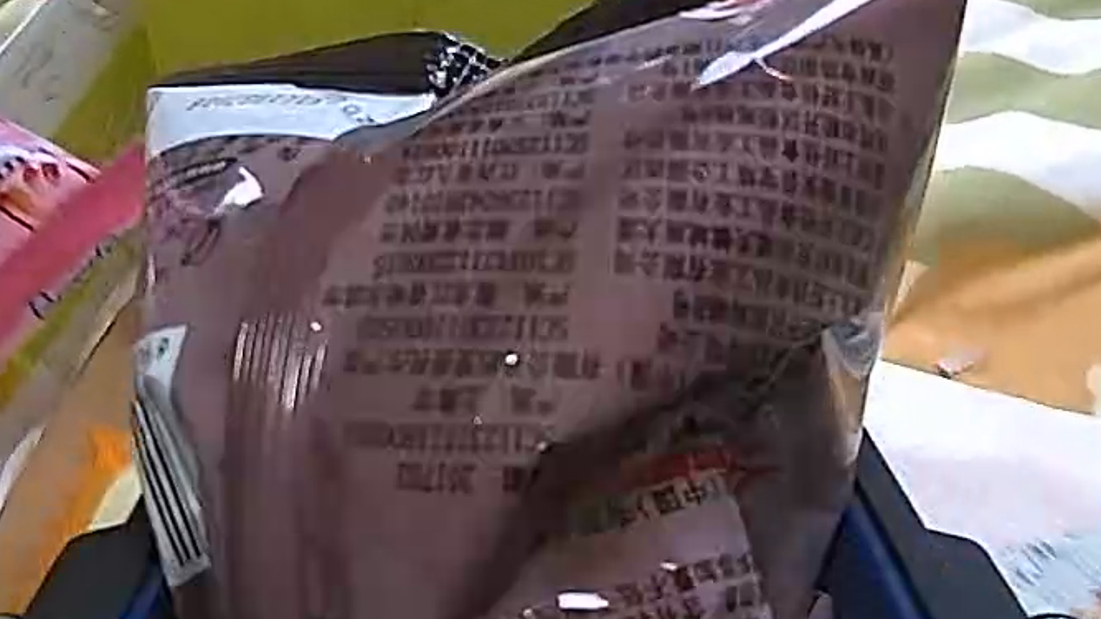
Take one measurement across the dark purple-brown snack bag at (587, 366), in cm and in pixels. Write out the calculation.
True span ≈ 6.9 cm
Opposite edges: (146, 337), (868, 385)
Apparent span = √((868 − 146)² + (385 − 337)²) = 724 px
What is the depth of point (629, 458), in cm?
8.2
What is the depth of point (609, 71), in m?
0.090
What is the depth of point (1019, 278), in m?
0.533
